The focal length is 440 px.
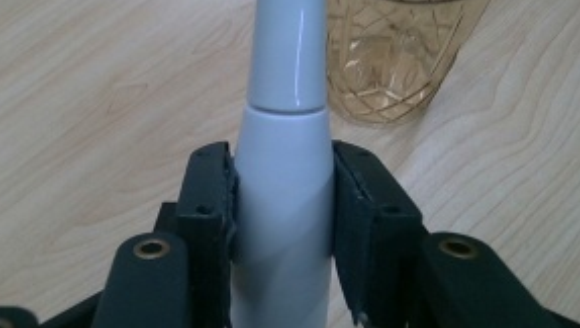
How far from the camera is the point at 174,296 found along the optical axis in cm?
6.0

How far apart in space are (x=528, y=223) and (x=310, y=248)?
0.19m

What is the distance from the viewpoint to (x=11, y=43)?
29.4 cm

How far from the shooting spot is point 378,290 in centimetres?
8.2

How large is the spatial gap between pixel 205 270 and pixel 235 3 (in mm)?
268

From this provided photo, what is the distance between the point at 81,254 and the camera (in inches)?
9.10

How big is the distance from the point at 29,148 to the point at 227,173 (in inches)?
8.84

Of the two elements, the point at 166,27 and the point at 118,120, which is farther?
the point at 166,27

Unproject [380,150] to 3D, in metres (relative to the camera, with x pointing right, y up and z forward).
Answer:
(0.051, 0.008, 0.258)

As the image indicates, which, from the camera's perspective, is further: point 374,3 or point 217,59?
point 217,59

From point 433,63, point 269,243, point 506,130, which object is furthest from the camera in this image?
point 506,130

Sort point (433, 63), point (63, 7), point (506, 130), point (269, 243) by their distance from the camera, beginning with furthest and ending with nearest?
1. point (63, 7)
2. point (506, 130)
3. point (433, 63)
4. point (269, 243)

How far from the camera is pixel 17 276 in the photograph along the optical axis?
0.740ft

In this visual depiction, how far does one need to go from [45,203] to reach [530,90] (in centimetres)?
29.3

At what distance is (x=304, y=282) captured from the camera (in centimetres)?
9.9

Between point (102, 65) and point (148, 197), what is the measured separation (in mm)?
106

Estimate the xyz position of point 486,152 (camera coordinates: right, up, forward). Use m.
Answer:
(0.107, 0.006, 0.257)

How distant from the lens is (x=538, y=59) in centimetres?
28.4

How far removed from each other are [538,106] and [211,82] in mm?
194

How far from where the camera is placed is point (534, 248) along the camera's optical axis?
23.5 centimetres

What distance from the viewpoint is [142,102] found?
27.3 centimetres

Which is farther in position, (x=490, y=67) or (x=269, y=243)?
(x=490, y=67)

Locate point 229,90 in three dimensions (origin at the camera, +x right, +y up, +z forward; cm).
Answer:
(-3.9, 4.7, 27.6)
